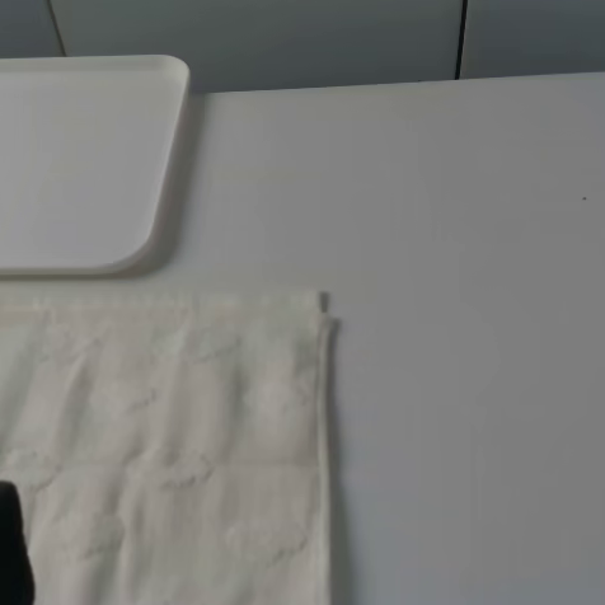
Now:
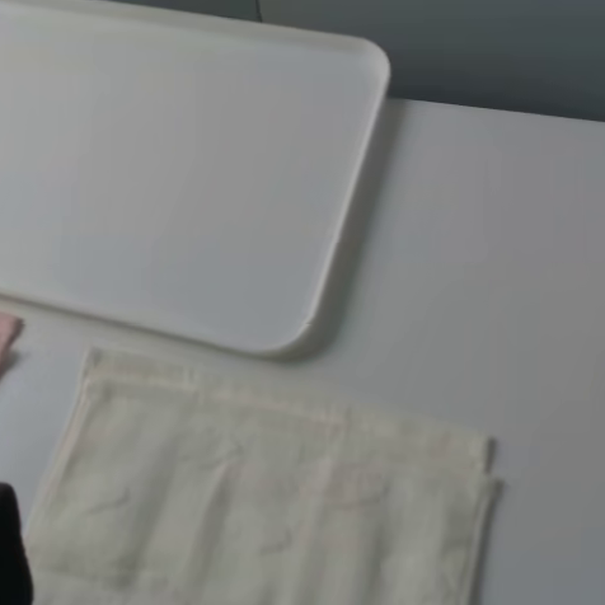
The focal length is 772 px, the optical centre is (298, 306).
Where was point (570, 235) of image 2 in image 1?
[357, 154]
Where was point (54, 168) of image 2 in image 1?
out of view
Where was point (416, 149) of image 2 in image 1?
[221, 122]
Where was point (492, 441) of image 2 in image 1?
[324, 294]
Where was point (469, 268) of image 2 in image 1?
[281, 187]
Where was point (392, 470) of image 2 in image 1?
[240, 328]
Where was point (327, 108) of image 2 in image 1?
[141, 106]
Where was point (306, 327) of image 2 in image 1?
[146, 244]
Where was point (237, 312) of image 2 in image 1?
[79, 249]
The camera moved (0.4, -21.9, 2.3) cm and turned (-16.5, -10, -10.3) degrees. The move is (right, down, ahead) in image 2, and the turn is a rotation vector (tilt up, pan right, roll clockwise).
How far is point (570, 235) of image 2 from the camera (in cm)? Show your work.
Match in image 1: (357, 154)
Lens distortion: small
Without the rotation = (357, 154) rotated by (16.5, 10, 10.3) degrees = (562, -79)
Disparity in y = -79 - 235 = -314 px
Pixels from centre = -79 - 306 = -385 px
Depth = (focal length * move down - pixels from centre * move ahead) / disparity = (772 * (-21.9) - (-385) * 2.3) / (-314) = (-16906.8 - (-885.5)) / (-314) = -16021.3 / (-314) = 51.0 cm
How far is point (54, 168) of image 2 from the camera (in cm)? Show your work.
Match in image 1: out of view, so can't triangulate
Estimated depth ≈ 57.3 cm
